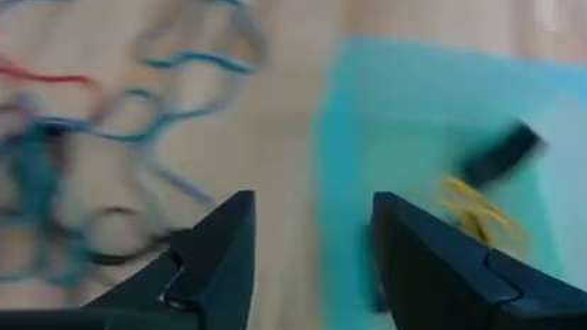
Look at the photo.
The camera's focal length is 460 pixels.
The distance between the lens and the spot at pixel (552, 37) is 39.6 centimetres.
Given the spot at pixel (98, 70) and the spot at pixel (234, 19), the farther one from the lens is the spot at pixel (234, 19).
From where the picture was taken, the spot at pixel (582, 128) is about 35.8 centimetres away.
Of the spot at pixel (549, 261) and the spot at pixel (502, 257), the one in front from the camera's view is the spot at pixel (502, 257).
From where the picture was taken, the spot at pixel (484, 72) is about 27.6 centimetres away.
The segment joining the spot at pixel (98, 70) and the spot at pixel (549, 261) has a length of 30.9 centimetres.
